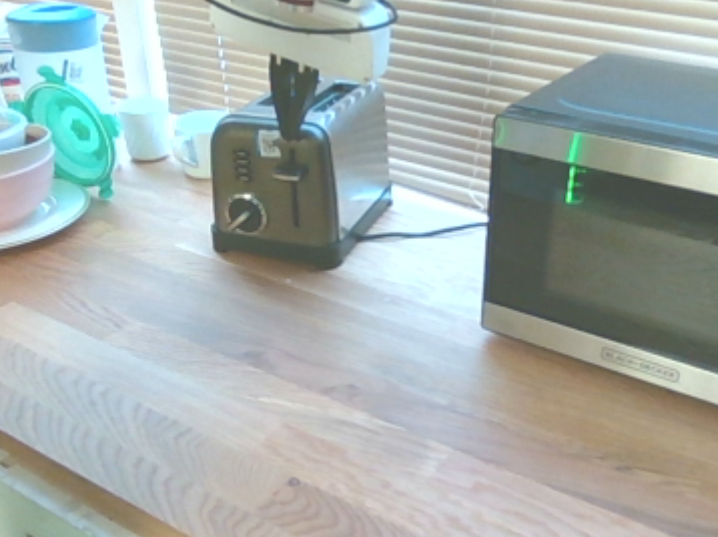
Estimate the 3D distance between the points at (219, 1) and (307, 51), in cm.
11.1
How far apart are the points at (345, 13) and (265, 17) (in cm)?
10.2
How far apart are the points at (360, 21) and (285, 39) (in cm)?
9.8
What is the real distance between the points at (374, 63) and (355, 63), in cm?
2.2
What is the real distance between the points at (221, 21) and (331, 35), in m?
0.14
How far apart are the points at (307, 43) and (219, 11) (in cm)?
10.9
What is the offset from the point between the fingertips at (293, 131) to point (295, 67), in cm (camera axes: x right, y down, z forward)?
1.1, -5.5, -6.0
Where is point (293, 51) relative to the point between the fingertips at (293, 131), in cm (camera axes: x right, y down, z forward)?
1.1, -6.7, -7.7
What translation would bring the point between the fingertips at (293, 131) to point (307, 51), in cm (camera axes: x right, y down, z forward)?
2.7, -6.4, -8.5
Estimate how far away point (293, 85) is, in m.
0.84
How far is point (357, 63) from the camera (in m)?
0.78
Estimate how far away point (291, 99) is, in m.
0.85
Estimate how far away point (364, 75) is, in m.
0.79
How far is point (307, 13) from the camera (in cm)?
78.4
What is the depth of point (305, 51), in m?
0.81
